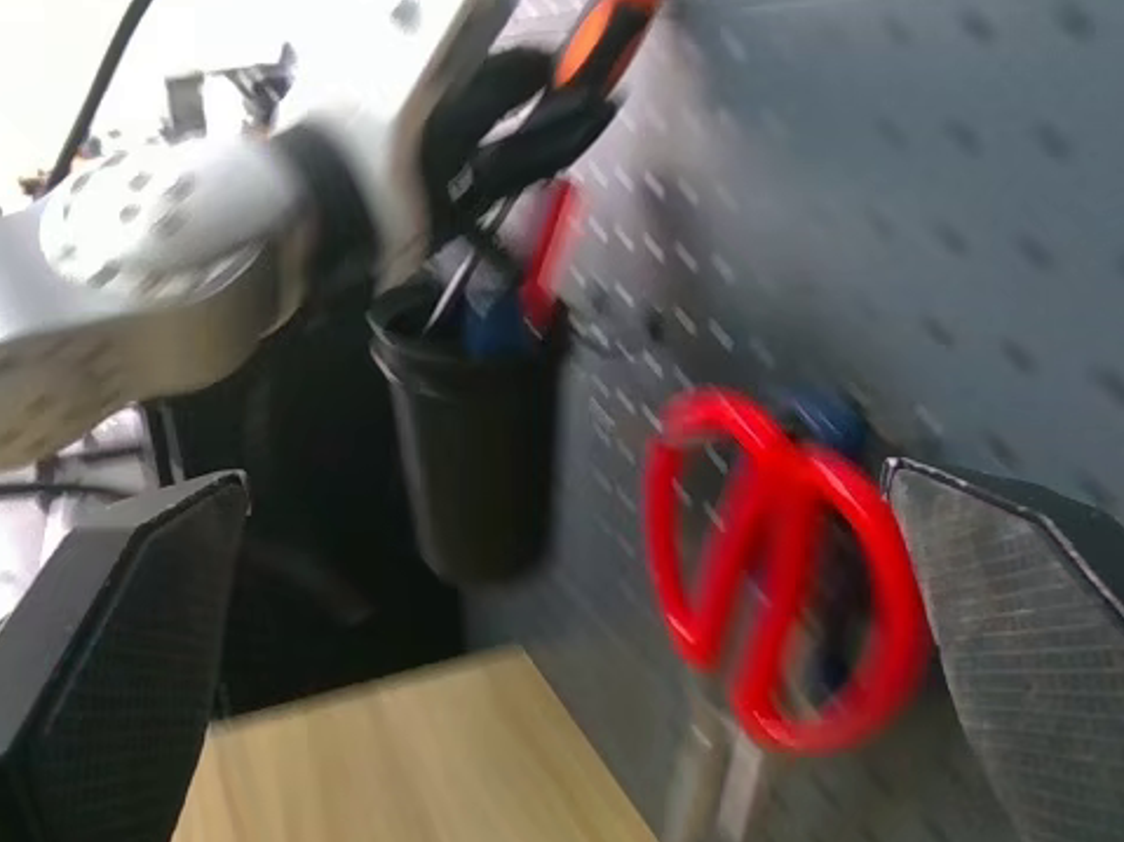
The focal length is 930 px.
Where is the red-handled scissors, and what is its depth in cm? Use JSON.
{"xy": [784, 484], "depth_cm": 25.0}
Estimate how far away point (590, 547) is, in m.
0.486
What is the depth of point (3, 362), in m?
0.217
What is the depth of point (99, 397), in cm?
23.9
